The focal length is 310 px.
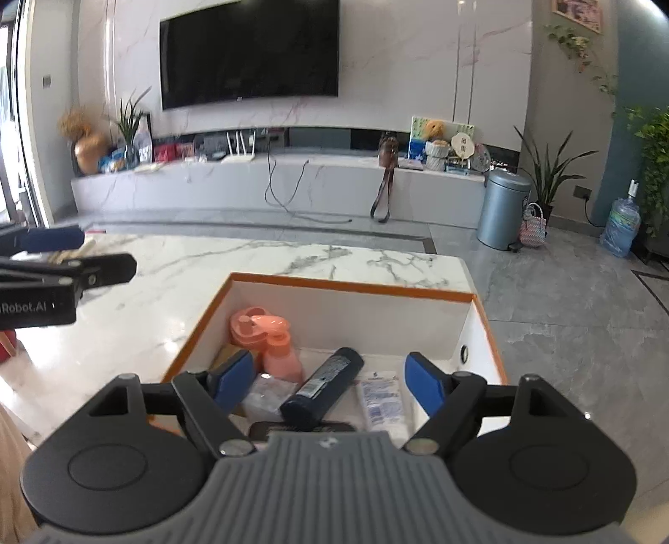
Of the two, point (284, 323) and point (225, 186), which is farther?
point (225, 186)

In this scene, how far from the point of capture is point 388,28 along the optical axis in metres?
1.403

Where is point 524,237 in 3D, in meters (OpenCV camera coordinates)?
(1.083, -0.203, 1.562)

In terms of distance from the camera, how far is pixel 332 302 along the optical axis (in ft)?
1.201

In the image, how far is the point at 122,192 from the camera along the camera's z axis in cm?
190.9

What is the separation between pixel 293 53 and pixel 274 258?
1.500 meters

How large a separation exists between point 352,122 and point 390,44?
55.5 centimetres

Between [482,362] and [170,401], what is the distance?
29.4 cm

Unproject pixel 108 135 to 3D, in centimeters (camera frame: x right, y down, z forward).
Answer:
(-180.3, -111.6, 188.5)

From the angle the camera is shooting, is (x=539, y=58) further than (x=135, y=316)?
Yes

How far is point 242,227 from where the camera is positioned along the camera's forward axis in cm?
168.5

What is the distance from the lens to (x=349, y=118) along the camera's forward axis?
1750 millimetres

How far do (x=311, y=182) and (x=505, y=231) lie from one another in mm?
1104

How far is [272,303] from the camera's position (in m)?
0.376

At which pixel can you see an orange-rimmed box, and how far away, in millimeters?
(352, 286), 353 millimeters

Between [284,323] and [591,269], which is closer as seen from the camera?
[284,323]

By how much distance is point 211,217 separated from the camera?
1.804 metres

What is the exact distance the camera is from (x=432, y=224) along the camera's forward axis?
5.818ft
